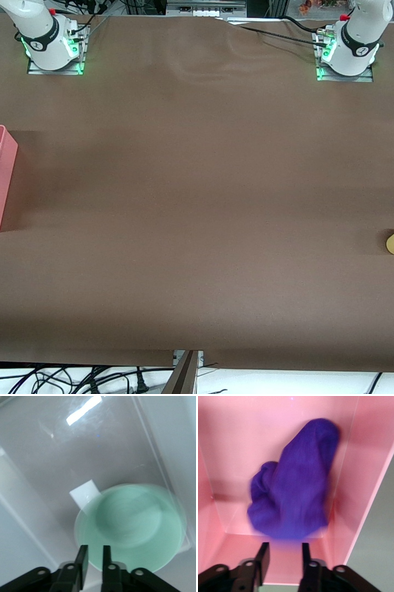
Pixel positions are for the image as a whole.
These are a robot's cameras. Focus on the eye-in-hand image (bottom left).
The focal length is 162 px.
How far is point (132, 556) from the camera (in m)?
0.217
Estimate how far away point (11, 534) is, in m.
0.224
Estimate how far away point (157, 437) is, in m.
0.191
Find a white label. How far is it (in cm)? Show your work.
Pixel: (84, 494)
Opposite edges: (74, 501), (96, 486)
Apparent size = sqrt((96 - 74)^2 + (501 - 486)^2) = 27 px
Real size: about 3.6 cm
Depth = focal length * real size / apparent size = 162 * 3.6 / 27 = 21.6 cm
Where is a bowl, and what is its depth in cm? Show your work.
Pixel: (131, 525)
Opposite edges: (74, 526), (186, 529)
Apparent size = sqrt((186 - 74)^2 + (529 - 526)^2) = 112 px
Real size: about 16.5 cm
Depth = focal length * real size / apparent size = 162 * 16.5 / 112 = 23.9 cm
